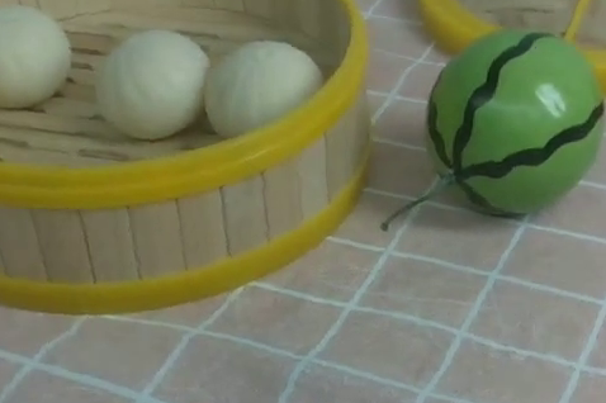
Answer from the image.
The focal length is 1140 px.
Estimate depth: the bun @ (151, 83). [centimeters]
About 49.1 centimeters from the camera.

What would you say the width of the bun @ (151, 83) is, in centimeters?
About 4.9 centimeters.

